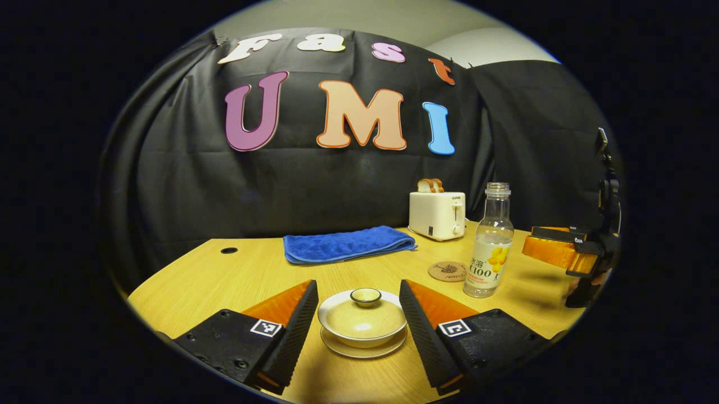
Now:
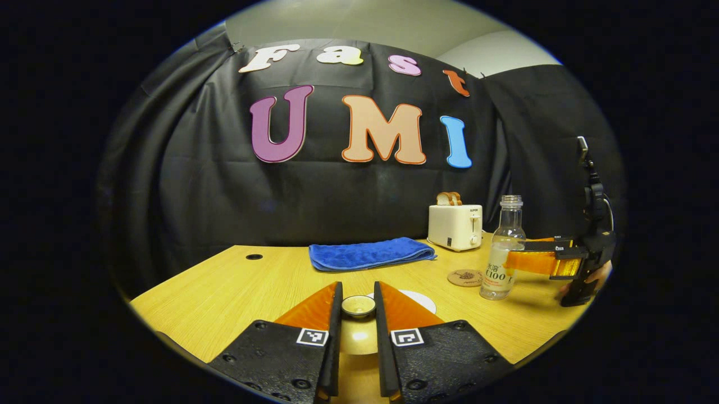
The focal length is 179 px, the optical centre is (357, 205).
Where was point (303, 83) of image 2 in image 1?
[280, 70]
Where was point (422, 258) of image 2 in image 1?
[401, 249]
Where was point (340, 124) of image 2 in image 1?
[316, 109]
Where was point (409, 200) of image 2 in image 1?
[388, 187]
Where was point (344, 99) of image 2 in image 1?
[320, 84]
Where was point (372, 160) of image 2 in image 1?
[349, 145]
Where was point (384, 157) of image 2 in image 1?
[362, 142]
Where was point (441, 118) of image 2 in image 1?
[424, 104]
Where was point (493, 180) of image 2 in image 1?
[477, 168]
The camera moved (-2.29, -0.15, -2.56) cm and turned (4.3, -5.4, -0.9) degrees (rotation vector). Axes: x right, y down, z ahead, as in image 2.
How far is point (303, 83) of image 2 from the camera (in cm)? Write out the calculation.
Match in image 1: (280, 70)
Lens distortion: too large to triangulate
Estimated depth ~ 54.6 cm
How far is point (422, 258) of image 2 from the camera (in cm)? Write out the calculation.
Match in image 1: (401, 249)
Lens distortion: too large to triangulate
Estimated depth ~ 44.1 cm
